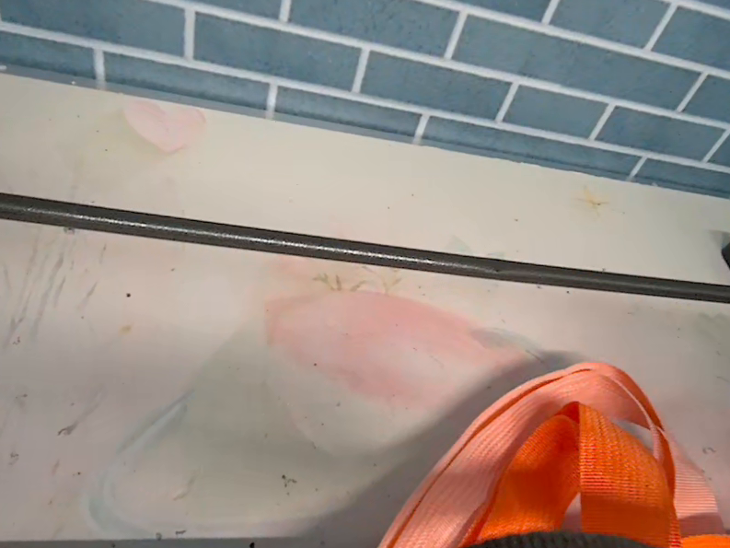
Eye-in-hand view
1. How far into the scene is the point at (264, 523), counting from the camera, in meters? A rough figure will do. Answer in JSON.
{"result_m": 0.27}
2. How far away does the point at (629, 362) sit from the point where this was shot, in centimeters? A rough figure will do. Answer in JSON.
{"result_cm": 40}
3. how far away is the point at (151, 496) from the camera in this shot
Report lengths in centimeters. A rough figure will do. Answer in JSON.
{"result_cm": 27}
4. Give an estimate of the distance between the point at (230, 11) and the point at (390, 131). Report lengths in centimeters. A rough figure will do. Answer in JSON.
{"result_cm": 15}
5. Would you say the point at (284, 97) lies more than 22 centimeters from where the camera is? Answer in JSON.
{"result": true}
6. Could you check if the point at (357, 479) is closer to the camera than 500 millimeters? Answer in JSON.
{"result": true}
